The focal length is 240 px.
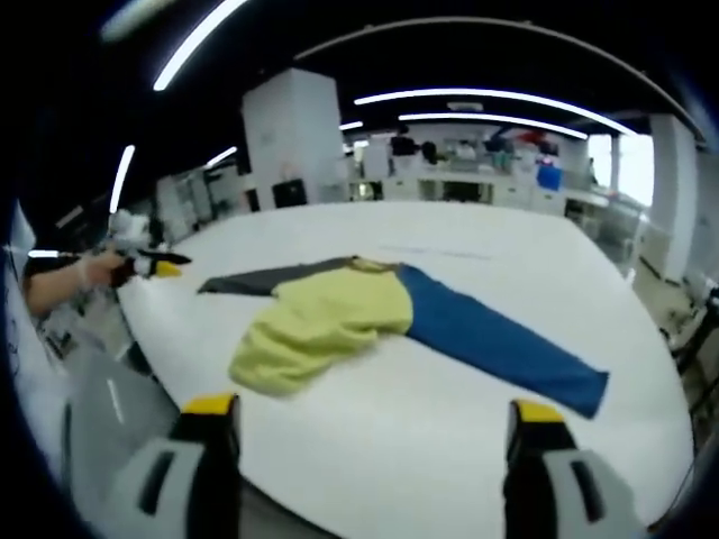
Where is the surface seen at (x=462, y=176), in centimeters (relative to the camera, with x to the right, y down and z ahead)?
(99.7, -122.0, 218.8)

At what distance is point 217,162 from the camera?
4.117 m

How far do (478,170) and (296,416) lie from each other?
410.9 centimetres

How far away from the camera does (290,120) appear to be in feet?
7.490

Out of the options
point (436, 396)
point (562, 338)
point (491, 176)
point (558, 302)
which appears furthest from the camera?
point (491, 176)

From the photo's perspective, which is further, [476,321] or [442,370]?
[476,321]

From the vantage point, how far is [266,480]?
16.7 cm

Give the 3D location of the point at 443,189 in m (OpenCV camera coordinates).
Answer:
(1.059, -1.454, 3.059)

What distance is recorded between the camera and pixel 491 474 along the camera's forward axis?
0.493 feet

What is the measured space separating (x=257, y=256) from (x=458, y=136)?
20.800ft

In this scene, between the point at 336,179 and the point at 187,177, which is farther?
the point at 187,177

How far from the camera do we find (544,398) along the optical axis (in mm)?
204

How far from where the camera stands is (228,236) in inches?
42.84

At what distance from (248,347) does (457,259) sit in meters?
0.469

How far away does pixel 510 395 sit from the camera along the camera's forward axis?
0.222m

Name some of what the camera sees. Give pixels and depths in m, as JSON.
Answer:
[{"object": "garment", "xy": [337, 320], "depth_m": 0.334}]

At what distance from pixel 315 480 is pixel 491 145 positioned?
686.5 cm

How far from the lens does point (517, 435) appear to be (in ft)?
0.220
